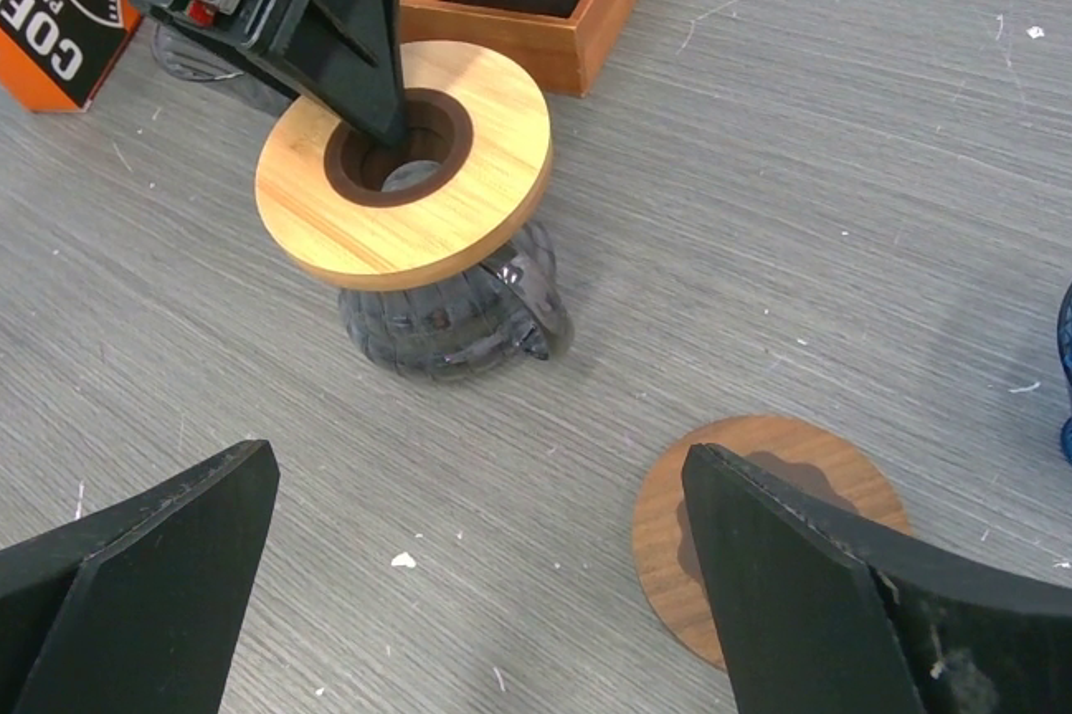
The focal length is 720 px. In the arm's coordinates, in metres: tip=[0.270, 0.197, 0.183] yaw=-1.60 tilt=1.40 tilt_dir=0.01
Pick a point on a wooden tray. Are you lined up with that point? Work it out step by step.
Wooden tray: pixel (557, 48)
Going straight down, the gripper lands at: (562, 617)
Offset right in the picture: about 0.019 m
Offset up in the picture: about 0.290 m
Picture right, in the arm's axes = (cos(yaw), sin(yaw)) = (cos(-1.60), sin(-1.60)) = (-0.029, -1.000)
Picture up, in the arm's axes = (-sin(yaw), cos(yaw)) = (1.000, -0.029)
Move = offset right * picture right + offset up * picture up = 0.019 * (-0.029, -1.000) + 0.290 * (1.000, -0.029) = (0.289, -0.027) m
New position = tip + move = (0.270, 0.197) + (0.289, -0.027) = (0.559, 0.170) m
Distance to move = sqrt(0.289^2 + (-0.027)^2) = 0.290 m
Lined up (within 0.02 m)? 0.290 >= 0.02, so no
